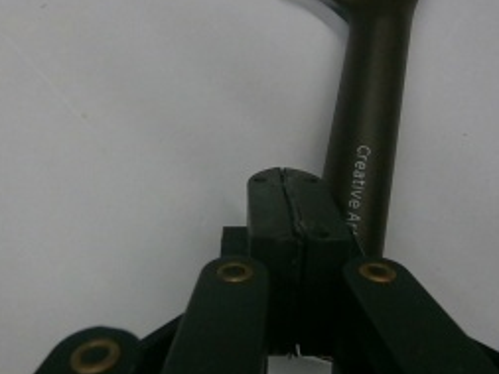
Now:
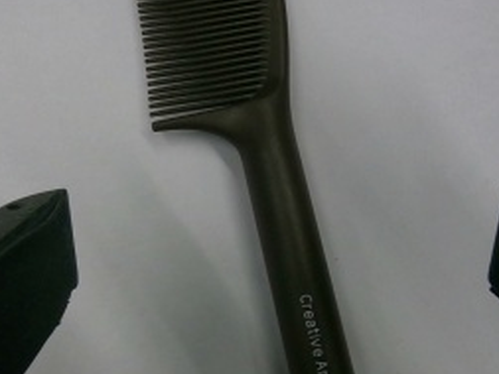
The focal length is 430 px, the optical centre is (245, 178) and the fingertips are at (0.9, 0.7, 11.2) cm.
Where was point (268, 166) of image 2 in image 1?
[377, 34]
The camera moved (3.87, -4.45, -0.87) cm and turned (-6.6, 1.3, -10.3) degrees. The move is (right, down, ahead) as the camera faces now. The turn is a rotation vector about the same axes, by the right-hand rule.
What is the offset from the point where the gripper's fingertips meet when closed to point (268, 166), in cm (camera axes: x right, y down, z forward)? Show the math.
In image 1: (377, 34)
Lens distortion: small
Corrected for the turn = (377, 34) rotated by (6.6, -1.3, 10.3) degrees = (401, 5)
Parallax in y = 5 - 166 = -161 px
Pixels from centre = 5 - 178 = -173 px
Depth = (focal length * move down - pixels from centre * move ahead) / parallax = (430 * (-4.45) - (-173) * (-0.87)) / (-161) = (-1913.5 - 150.51) / (-161) = -2064.01 / (-161) = 12.8 cm
Right of the camera = (x - centre x) * depth / focal length = (268 - 245) * 12.8 / 430 = 0.7 cm
Down from the camera = (y - centre y) * depth / focal length = (166 - 178) * 12.8 / 430 = -0.4 cm
From the fingertips = (right, down, depth) - fingertips = (0.7, -0.4, 12.8) - (0.9, 0.7, 11.2) = (-0.2, -1.1, 1.6) cm
Between the fingers? no
